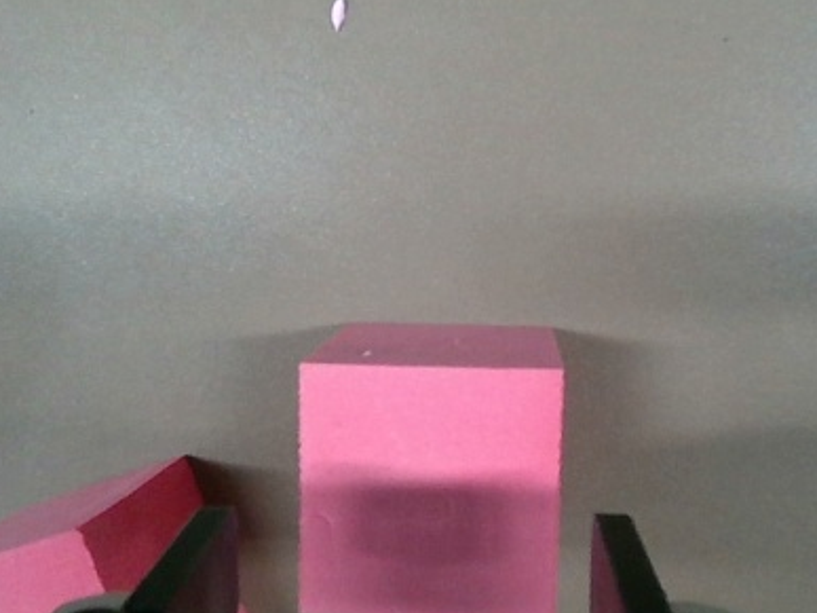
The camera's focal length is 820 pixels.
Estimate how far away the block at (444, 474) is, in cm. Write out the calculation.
Actual size: about 5.9 cm
Endpoints: (300, 471), (558, 477)
Apparent size = sqrt((558 - 300)^2 + (477 - 471)^2) = 258 px
Distance from the camera = focal length * actual size / apparent size = 820 * 5.9 / 258 = 18.8 cm
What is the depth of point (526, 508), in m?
0.184
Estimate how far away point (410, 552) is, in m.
0.187
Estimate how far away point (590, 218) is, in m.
0.236
